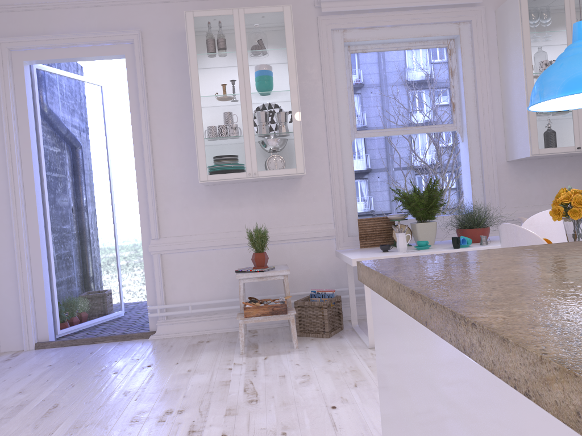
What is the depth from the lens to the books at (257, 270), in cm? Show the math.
Edge pixels: (235, 270), (275, 268)
Actual size across the line of sight ≈ 30.2 cm
Size in the image = √((275 − 235)² + (270 − 268)²) = 40 px
Focal length ≈ 500 px
Depth = focal length × actual size / size in the image = 500 × 30.2 / 40 = 377.5 cm
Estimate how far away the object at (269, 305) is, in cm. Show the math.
Edge pixels: (243, 307), (287, 306)
Actual size across the line of sight ≈ 31.2 cm
Size in the image = √((287 − 243)² + (307 − 306)²) = 44 px
Depth = focal length × actual size / size in the image = 500 × 31.2 / 44 = 354.5 cm
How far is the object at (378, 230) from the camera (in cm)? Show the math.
Edge pixels: (358, 233), (392, 230)
Actual size across the line of sight ≈ 27.5 cm
Size in the image = √((392 − 358)² + (233 − 230)²) = 34 px
Depth = focal length × actual size / size in the image = 500 × 27.5 / 34 = 404.4 cm
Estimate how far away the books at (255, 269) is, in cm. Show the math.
Edge pixels: (235, 270), (275, 268)
Actual size across the line of sight ≈ 30.2 cm
Size in the image = √((275 − 235)² + (270 − 268)²) = 40 px
Depth = focal length × actual size / size in the image = 500 × 30.2 / 40 = 377.5 cm
